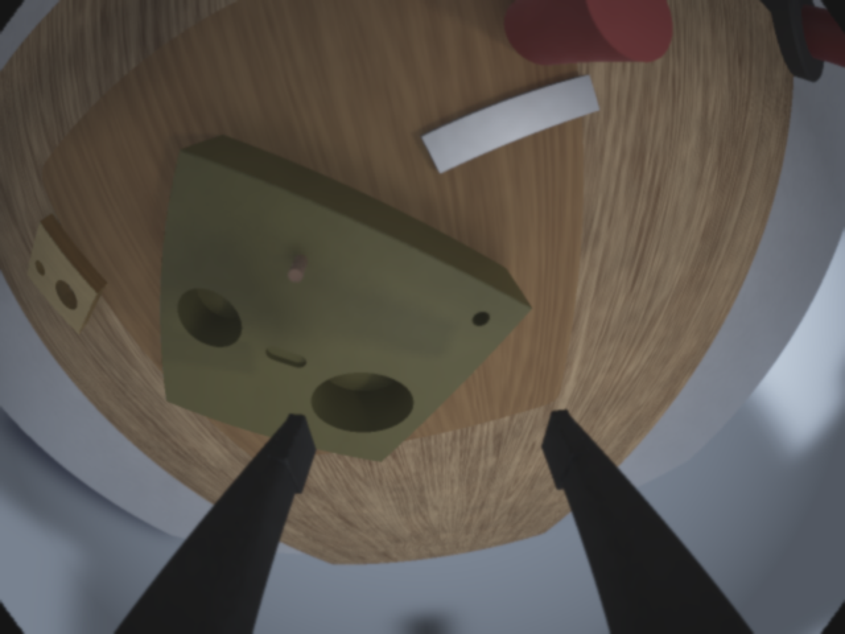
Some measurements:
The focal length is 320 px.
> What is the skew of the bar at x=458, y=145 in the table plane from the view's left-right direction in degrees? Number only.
26
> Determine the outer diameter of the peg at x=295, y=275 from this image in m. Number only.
0.005
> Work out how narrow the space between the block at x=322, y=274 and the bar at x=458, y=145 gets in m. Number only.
0.023
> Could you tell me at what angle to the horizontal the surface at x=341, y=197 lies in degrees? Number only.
90
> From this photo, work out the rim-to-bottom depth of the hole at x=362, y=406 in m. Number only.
0.031
